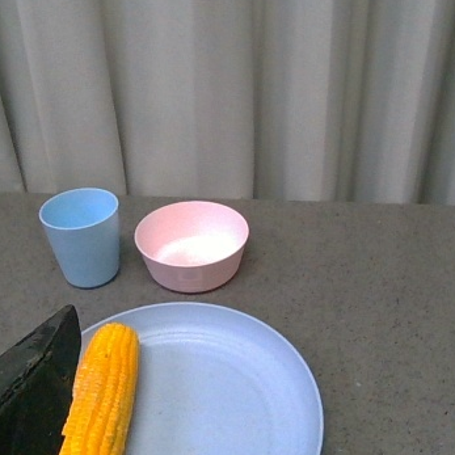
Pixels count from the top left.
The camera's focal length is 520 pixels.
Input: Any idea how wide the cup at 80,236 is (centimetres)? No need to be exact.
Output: 7 centimetres.
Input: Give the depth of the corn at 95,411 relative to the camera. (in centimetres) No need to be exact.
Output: 35 centimetres.
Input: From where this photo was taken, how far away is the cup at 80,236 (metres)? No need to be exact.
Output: 0.49 metres.
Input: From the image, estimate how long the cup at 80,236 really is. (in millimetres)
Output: 104 millimetres.
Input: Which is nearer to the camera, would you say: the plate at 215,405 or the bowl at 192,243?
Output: The plate.
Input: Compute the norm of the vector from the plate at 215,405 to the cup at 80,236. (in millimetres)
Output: 203 millimetres.
